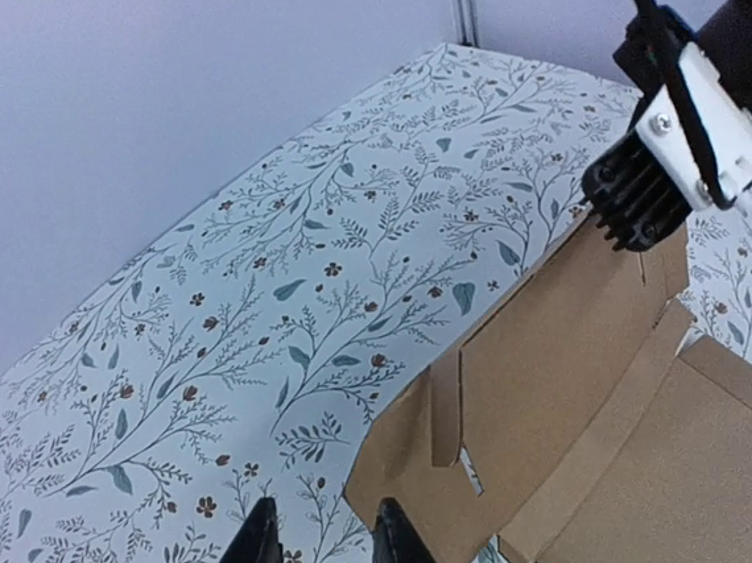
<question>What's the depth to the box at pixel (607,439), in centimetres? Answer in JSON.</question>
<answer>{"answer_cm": 24.1}</answer>
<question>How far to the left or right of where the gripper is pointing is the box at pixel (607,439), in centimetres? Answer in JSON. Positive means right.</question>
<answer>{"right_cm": 18.1}</answer>
